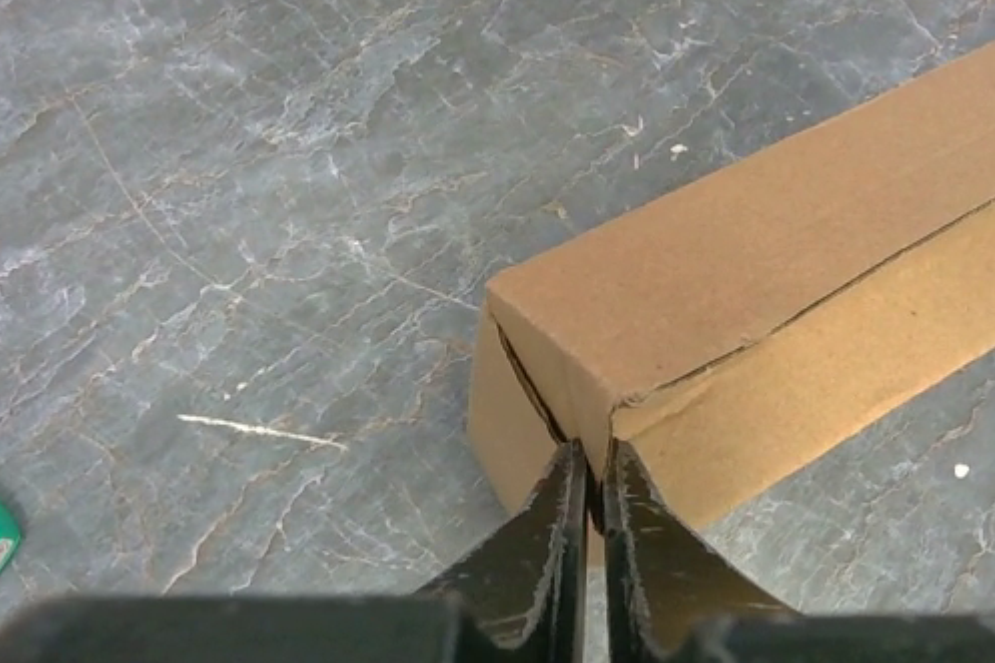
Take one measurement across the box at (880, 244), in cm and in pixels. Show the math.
Physical size ≈ 7.1 cm
Edges: (823, 123), (943, 377)
Size in pixels = √((943 − 823)² + (377 − 123)²) = 281 px
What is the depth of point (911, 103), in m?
0.205
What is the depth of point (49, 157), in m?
0.336
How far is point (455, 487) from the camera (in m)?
0.324
